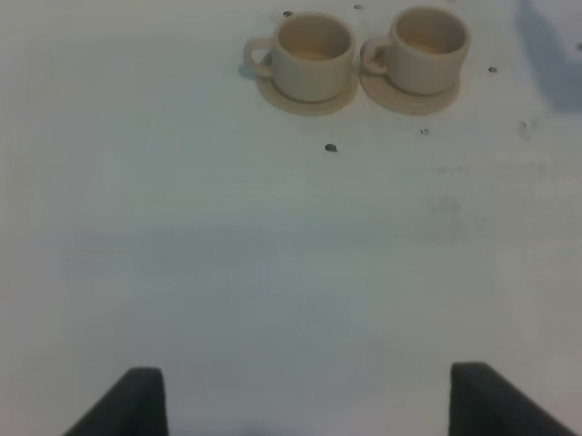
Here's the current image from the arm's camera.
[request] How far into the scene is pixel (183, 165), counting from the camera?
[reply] 43.9 cm
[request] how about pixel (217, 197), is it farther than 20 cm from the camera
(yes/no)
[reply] yes
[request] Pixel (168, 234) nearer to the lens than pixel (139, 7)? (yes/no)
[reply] yes
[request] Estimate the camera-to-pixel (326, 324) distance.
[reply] 38.7 cm
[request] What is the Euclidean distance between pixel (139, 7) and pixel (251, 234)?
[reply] 21.5 cm
